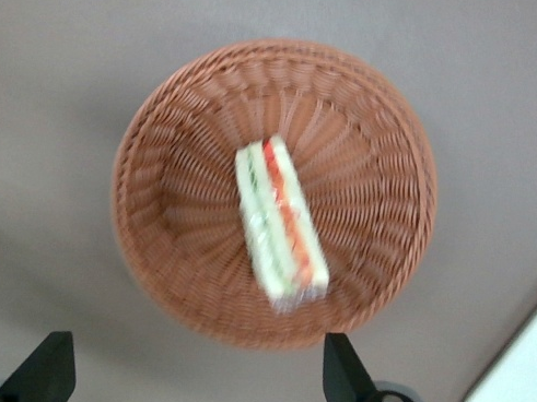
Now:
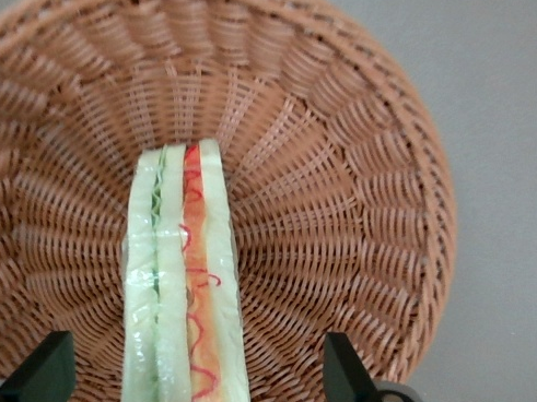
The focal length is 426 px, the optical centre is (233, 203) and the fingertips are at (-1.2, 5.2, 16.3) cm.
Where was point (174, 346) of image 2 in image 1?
[283, 249]
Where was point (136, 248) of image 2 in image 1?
[249, 205]
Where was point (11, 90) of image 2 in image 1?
[159, 130]
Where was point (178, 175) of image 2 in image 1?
[262, 160]
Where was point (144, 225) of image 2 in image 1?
[251, 192]
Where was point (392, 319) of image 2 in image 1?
[406, 225]
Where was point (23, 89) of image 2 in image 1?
[164, 127]
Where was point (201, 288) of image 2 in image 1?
[290, 220]
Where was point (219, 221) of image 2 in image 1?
[292, 183]
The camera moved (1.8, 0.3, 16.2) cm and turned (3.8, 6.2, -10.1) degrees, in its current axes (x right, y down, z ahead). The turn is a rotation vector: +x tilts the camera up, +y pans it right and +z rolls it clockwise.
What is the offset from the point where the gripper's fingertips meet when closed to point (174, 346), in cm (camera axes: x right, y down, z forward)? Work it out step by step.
Match in image 1: (283, 249)
Lens distortion: small
With the camera's turn undone = (283, 249) rotated by (-3.8, -6.2, 10.1) degrees = (226, 281)
Disparity in y = 281 − 346 = -65 px
Pixels from centre = 281 − 203 = 78 px
Depth = (focal length × move down − pixels from centre × move ahead) / disparity = (426 × 0.3 − 78 × 16.2) / (-65) = (127.8 − 1263.6) / (-65) = -1135.8 / (-65) = 17.5 cm
Right of the camera = (x − centre x) × depth / focal length = (174 − 233) × 17.5 / 426 = -2.4 cm
Down from the camera = (y − centre y) × depth / focal length = (346 − 203) × 17.5 / 426 = 5.9 cm
From the fingertips = (right, down, depth) − fingertips = (-2.4, 5.9, 17.5) − (-1.2, 5.2, 16.3) = (-1.2, 0.7, 1.2) cm
If I closed now, would that point be between the fingertips? maybe
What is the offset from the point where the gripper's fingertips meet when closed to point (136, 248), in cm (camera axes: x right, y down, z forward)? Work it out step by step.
Match in image 1: (249, 205)
Lens distortion: small
With the camera's turn undone = (249, 205) rotated by (-3.8, -6.2, 10.1) degrees = (200, 232)
Disparity in x = 200 − 136 = 64 px
Pixels from centre = 200 − 233 = -33 px
Depth = (focal length × move right − pixels from centre × move ahead) / disparity = (426 × 1.8 − (-33) × 16.2) / 64 = (766.8 − (-534.6)) / 64 = 1301.4 / 64 = 20.3 cm
Right of the camera = (x − centre x) × depth / focal length = (136 − 233) × 20.3 / 426 = -4.6 cm
Down from the camera = (y − centre y) × depth / focal length = (248 − 203) × 20.3 / 426 = 2.1 cm
From the fingertips = (right, down, depth) − fingertips = (-4.6, 2.1, 20.3) − (-1.2, 5.2, 16.3) = (-3.4, -3.1, 4.0) cm
If I closed now, would that point be between the fingertips? no
